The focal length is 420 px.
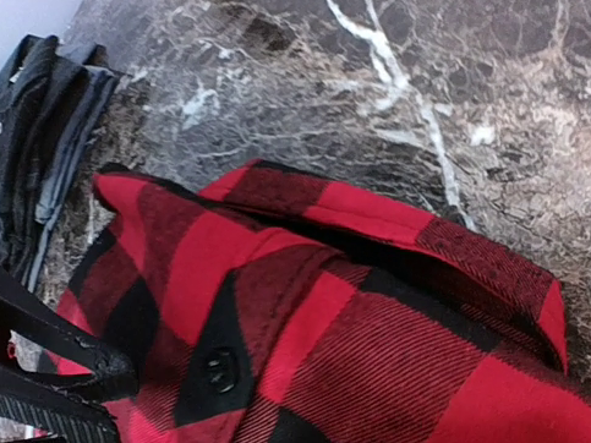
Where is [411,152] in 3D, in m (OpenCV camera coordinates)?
(0.042, -0.025, 0.146)

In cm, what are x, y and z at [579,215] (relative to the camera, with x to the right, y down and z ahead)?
(8.6, -0.3, 10.7)

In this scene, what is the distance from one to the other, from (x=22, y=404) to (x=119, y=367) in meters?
0.042

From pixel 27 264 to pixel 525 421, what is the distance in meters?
0.371

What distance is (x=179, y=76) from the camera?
250 mm

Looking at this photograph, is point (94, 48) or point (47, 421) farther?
point (94, 48)

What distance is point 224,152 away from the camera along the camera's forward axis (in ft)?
0.672

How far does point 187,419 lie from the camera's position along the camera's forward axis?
116 mm

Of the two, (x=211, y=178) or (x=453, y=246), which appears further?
(x=211, y=178)

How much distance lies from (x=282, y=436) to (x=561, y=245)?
0.097 m

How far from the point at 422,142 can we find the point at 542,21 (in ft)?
0.222

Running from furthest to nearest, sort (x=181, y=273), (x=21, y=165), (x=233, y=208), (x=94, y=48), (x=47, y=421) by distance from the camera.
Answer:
(x=94, y=48)
(x=21, y=165)
(x=233, y=208)
(x=181, y=273)
(x=47, y=421)

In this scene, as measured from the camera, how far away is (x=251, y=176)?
0.163 metres

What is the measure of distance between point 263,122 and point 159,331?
0.107 m

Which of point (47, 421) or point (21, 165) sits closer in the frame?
point (47, 421)

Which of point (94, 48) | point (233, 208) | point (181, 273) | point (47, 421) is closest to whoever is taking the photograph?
point (47, 421)

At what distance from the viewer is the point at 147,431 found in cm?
12.7

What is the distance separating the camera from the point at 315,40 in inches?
7.38

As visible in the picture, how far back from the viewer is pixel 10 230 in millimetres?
293

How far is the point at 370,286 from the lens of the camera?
10.3 cm

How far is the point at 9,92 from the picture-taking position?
13.12 inches

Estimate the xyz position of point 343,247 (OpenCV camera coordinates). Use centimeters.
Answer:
(1.5, 0.8, 12.9)
